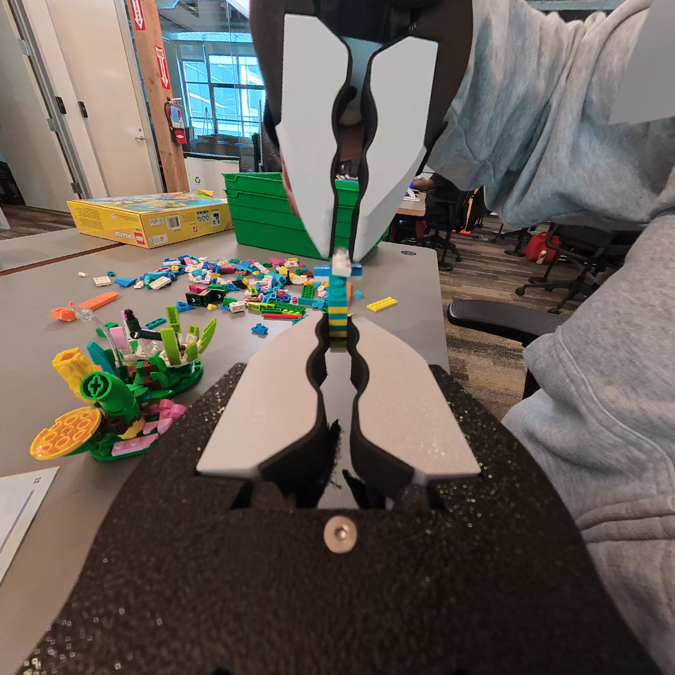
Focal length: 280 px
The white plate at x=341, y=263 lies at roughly 0.126 meters from the camera.
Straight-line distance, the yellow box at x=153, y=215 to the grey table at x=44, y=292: 0.233 meters.
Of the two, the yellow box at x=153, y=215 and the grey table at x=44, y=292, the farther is the yellow box.
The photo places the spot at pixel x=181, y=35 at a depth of 4.461 meters.
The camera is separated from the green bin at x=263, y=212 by 0.543 meters.
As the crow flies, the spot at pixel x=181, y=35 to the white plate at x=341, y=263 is 6.871 meters.
